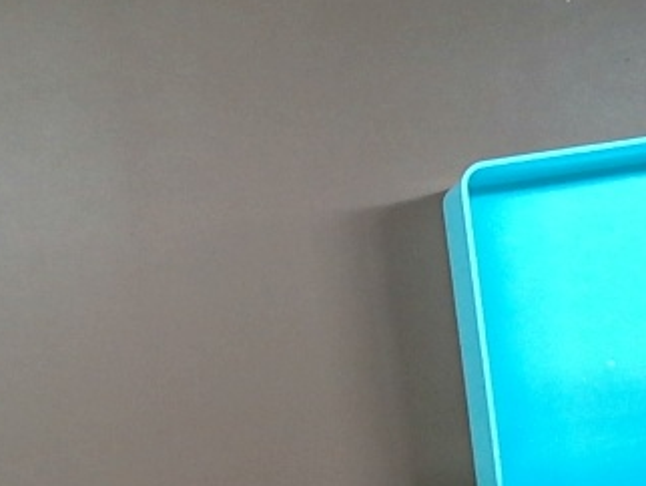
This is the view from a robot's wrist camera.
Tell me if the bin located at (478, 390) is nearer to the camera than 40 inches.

yes

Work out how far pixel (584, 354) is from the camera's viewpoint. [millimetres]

604

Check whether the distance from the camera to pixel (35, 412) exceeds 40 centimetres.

yes

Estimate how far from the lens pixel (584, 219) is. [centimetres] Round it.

60

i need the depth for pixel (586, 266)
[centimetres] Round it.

60

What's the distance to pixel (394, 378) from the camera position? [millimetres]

595

